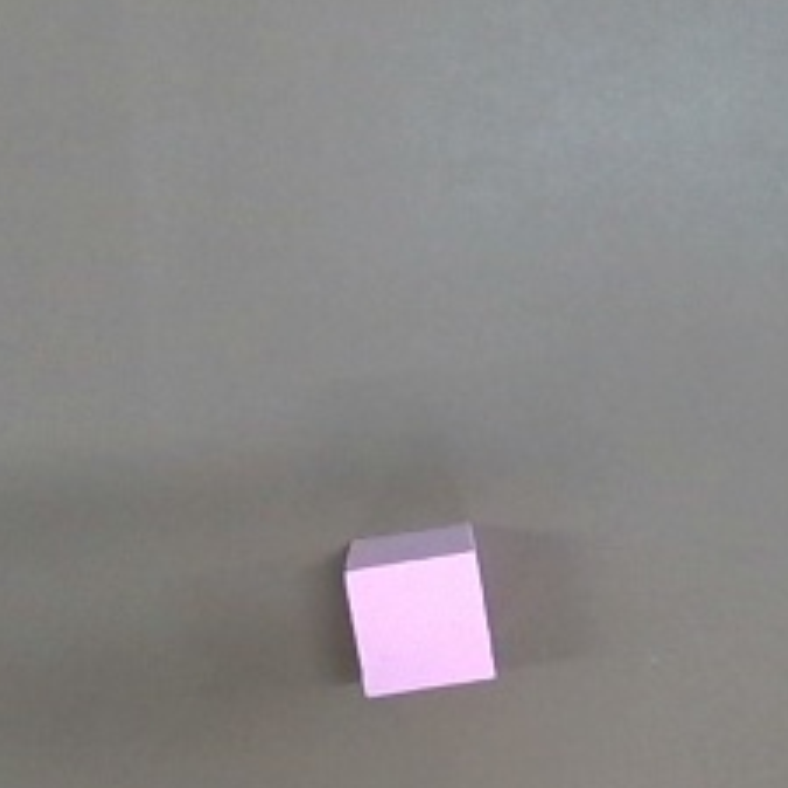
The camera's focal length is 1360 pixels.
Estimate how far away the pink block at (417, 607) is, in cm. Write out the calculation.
Actual span ≈ 7.1 cm
Opposite edges: (406, 535), (431, 687)
Span in pixels = √((431 - 406)² + (687 - 535)²) = 154 px
Depth = focal length × actual span / span in pixels = 1360 × 7.1 / 154 = 62.7 cm
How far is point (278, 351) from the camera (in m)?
0.657
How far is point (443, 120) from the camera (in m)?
0.641
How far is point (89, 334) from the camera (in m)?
0.657
